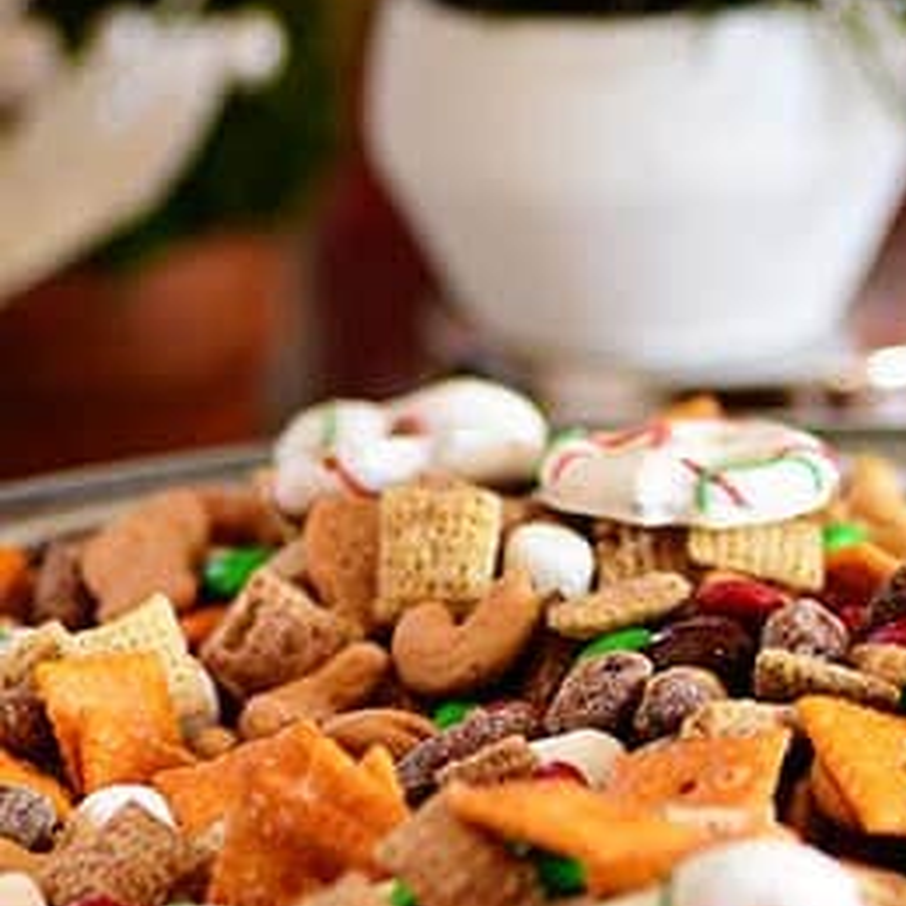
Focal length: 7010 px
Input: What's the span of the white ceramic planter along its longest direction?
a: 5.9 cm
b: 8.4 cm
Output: b
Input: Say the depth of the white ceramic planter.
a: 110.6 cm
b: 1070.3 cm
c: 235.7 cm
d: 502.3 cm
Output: a
